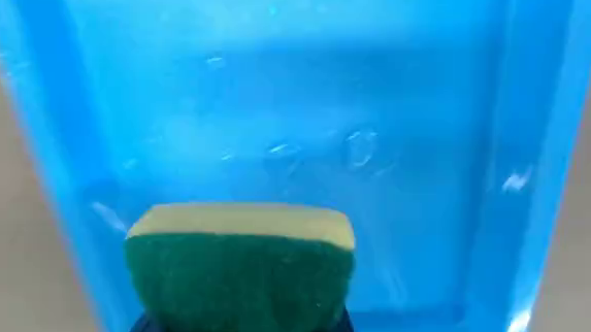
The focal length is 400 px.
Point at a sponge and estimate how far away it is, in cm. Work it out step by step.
Location: (240, 278)
Edge pixels: (155, 318), (338, 318)
Span in the image = 338 − 155 = 183 px
True span ≈ 5.4 cm
Distance from the camera = focal length × true span / span in the image = 400 × 5.4 / 183 = 11.8 cm
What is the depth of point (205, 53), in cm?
20.0
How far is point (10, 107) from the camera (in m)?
0.21
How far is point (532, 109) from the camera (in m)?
0.19
